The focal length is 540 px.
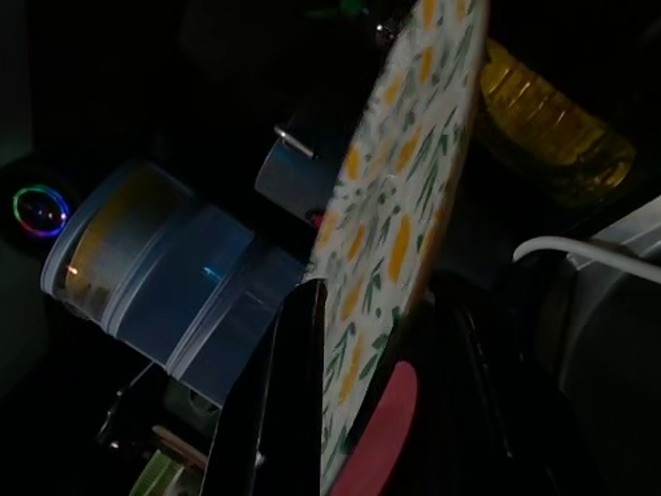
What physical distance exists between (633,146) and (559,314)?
14.3 centimetres

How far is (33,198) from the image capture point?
0.642 metres

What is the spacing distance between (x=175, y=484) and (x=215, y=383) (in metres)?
0.438

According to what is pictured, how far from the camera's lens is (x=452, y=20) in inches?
7.97

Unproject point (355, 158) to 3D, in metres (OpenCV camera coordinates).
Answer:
(0.012, -0.045, 0.269)

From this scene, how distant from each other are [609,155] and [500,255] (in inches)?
4.91

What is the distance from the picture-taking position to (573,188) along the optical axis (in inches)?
17.59

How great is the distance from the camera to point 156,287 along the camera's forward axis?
2.021ft

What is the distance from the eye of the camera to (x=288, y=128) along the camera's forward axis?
39.3cm

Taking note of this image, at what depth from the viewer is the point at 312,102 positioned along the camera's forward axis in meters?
0.444

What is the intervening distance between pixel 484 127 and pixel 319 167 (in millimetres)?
147

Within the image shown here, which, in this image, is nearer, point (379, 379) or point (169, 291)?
point (379, 379)

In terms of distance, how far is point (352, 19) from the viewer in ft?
1.509

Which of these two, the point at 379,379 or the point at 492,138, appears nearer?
the point at 379,379

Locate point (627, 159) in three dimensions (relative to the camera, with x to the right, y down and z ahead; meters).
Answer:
(0.229, -0.069, 0.411)

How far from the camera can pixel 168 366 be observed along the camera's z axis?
0.652 meters

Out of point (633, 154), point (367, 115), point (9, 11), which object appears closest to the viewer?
point (367, 115)

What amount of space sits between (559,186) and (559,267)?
6.9 cm

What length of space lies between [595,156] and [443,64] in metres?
0.293

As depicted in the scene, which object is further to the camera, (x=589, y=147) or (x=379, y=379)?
(x=589, y=147)

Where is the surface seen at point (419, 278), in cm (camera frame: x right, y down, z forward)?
(1.8, 0.6, 11.0)

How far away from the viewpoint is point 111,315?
0.623 m

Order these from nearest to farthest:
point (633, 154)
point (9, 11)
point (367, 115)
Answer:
1. point (367, 115)
2. point (633, 154)
3. point (9, 11)
